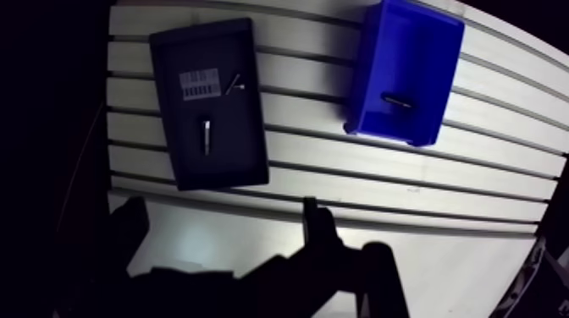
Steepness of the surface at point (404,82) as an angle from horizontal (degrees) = 2
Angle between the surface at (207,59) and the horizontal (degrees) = 1
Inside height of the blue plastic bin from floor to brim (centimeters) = 7.4
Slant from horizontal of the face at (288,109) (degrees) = 0
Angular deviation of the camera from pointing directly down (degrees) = 20
